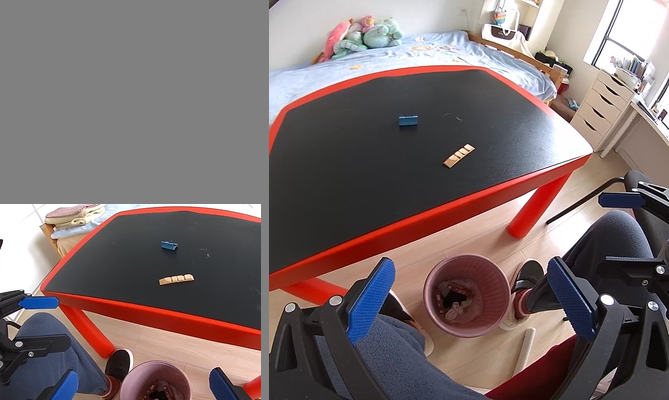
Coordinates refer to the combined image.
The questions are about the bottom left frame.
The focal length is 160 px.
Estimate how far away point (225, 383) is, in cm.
8.6
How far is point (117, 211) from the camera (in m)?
0.799
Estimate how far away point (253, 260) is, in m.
0.254
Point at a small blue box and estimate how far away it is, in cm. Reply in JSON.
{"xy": [169, 246], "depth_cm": 31.9}
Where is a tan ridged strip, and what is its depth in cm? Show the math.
Location: (177, 280)
Edge pixels: (158, 281), (193, 276)
Apparent size = √((193 - 158)² + (281 - 276)²) = 35 px
True size ≈ 6.1 cm
Distance from the camera = focal length · true size / apparent size = 160 · 6.1 / 35 = 27.9 cm
